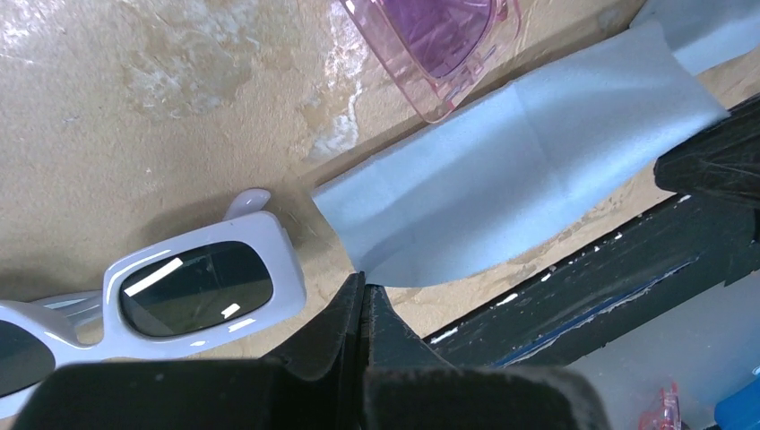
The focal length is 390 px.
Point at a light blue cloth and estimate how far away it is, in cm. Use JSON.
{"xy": [473, 190], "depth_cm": 14.3}
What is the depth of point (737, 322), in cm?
33.3
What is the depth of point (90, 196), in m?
0.129
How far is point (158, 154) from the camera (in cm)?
12.7
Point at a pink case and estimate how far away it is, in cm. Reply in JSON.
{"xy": [452, 30], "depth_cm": 12.8}
